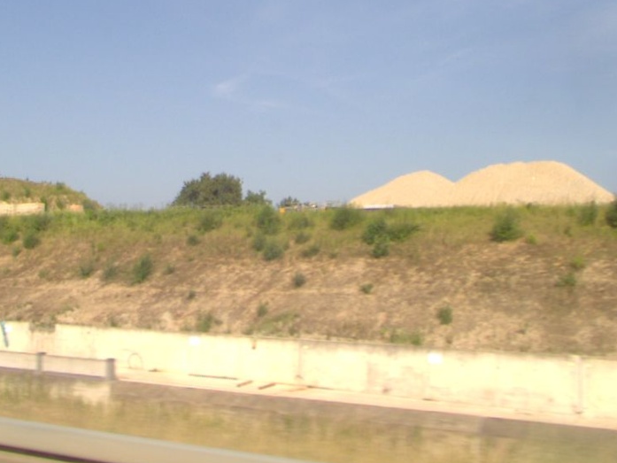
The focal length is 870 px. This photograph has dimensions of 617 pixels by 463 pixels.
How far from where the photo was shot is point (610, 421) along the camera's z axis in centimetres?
2851

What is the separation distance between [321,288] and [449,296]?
689cm

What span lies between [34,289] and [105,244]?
20.2 feet

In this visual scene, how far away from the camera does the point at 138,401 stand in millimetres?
20846

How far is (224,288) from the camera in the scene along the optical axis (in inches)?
1914

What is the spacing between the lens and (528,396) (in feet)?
97.9

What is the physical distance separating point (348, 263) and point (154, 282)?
457 inches

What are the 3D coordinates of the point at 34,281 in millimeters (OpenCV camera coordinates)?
(-17821, 3118, 54711)

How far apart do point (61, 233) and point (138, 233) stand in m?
6.94

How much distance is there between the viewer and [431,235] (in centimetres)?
4979

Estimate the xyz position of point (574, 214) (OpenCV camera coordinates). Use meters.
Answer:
(14.02, -0.84, 48.54)

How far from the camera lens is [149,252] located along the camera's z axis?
2162 inches

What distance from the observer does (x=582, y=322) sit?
128ft

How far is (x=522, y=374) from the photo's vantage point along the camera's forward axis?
2990 cm

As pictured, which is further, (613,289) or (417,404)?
(613,289)

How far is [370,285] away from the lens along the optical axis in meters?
45.3

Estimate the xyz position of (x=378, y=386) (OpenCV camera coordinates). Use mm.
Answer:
(2435, 5410, 31994)

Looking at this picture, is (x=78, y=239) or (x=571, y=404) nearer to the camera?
(x=571, y=404)

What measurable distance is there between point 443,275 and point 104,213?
28.3 meters

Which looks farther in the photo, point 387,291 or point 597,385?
point 387,291

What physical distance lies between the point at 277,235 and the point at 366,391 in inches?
887

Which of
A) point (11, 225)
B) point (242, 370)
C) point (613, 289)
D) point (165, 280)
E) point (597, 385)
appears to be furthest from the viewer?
point (11, 225)

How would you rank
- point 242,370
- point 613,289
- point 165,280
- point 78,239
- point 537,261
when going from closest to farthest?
point 242,370, point 613,289, point 537,261, point 165,280, point 78,239
